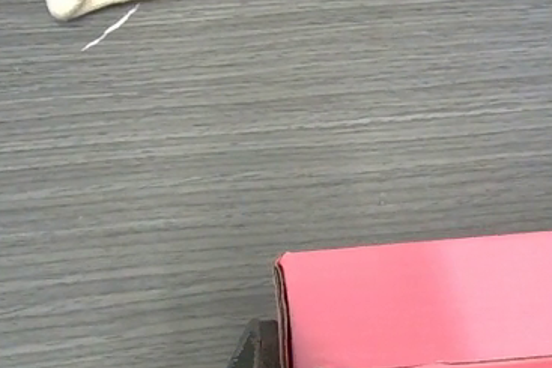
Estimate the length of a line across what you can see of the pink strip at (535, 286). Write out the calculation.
Real span ≈ 2.2 cm
Opposite edges: (531, 233), (542, 355)
Span in pixels = √((542 − 531)² + (355 − 233)²) = 122 px
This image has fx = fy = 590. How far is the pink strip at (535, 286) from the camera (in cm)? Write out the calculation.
Depth = focal length × real span ÷ span in pixels = 590 × 2.2 ÷ 122 = 10.6 cm
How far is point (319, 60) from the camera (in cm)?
20.5
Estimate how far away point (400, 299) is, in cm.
10.2
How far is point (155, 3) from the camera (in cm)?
20.9
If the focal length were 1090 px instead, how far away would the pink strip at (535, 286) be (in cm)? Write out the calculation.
Depth = focal length × real span ÷ span in pixels = 1090 × 2.2 ÷ 122 = 19.7 cm
